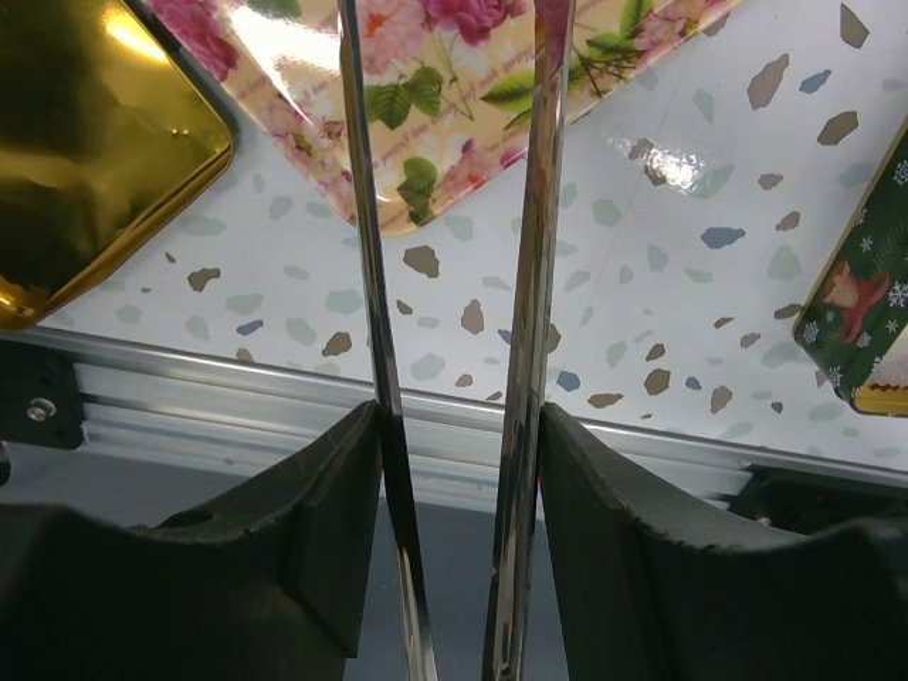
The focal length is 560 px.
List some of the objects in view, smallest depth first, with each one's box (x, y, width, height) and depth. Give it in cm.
pink floral tray: [146, 0, 592, 234]; 21.7 cm
gold metal tray: [0, 0, 233, 329]; 23.2 cm
green christmas tin: [794, 123, 114, 293]; 24.6 cm

